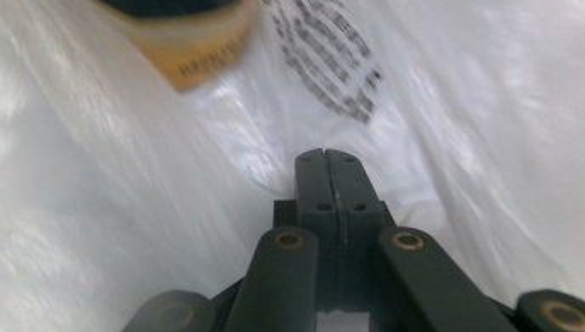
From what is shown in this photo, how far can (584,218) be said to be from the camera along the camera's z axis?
0.140m

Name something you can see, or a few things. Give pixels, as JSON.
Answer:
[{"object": "film", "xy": [483, 82]}]

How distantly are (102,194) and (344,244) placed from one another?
0.091m

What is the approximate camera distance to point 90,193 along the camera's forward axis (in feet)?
0.422

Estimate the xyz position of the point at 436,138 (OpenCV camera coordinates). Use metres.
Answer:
(0.055, -0.011, 0.142)

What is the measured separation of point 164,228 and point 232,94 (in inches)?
2.06

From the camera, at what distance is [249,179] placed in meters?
0.118

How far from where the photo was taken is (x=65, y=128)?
0.379 ft

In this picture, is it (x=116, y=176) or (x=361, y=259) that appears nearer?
(x=361, y=259)

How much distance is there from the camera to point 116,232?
127mm

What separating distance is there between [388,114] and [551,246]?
7.8 cm

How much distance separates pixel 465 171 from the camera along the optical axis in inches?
5.55

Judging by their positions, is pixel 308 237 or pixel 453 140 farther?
pixel 453 140

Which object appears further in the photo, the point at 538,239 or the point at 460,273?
the point at 538,239

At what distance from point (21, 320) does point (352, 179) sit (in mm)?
118

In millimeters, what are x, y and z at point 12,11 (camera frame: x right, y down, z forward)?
(-85, -47, 111)

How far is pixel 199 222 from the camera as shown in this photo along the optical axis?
130 mm

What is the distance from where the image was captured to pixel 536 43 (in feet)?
0.495
